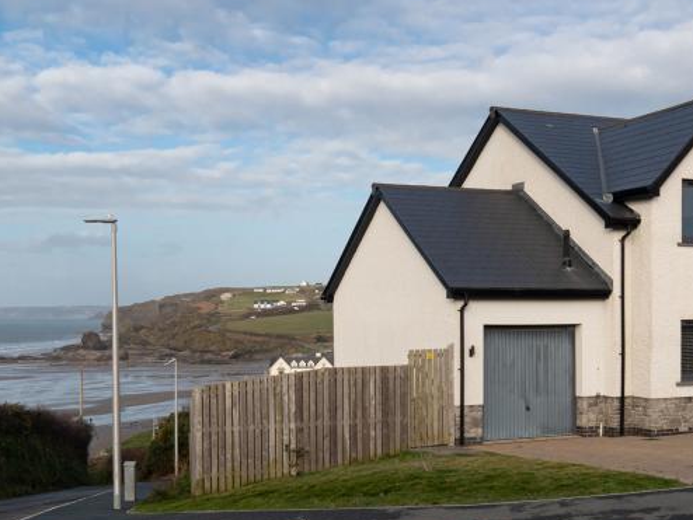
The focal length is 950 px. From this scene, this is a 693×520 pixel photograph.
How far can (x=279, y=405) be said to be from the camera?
16866mm

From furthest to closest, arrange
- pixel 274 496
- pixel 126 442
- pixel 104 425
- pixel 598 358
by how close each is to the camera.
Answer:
pixel 104 425, pixel 126 442, pixel 598 358, pixel 274 496

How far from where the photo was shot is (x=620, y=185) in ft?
68.2

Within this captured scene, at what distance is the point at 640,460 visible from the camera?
53.1 ft

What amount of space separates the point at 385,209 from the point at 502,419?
19.3ft

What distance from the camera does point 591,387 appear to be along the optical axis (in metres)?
20.3

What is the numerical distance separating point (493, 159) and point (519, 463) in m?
11.1

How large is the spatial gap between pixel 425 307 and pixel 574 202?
442 centimetres

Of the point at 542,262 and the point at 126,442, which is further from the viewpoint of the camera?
the point at 126,442

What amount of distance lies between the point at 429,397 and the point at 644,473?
5079 mm

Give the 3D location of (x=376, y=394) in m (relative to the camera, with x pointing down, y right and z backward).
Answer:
(2.56, 0.57, -17.85)

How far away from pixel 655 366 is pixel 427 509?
9277 mm

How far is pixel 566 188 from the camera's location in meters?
21.7

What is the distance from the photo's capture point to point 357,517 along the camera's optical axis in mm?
12174

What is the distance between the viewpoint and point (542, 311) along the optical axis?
19.8 metres

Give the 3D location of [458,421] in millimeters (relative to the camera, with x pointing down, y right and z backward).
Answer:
(3251, 2246, -18863)

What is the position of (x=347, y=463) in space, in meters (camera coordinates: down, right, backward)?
(3.77, 0.01, -17.39)

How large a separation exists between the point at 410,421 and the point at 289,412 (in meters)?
2.67

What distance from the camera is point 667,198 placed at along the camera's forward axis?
20096 millimetres

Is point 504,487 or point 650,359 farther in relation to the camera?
point 650,359

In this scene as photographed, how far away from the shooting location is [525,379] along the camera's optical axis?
65.1ft

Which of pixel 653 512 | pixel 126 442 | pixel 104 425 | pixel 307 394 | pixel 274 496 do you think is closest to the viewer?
pixel 653 512
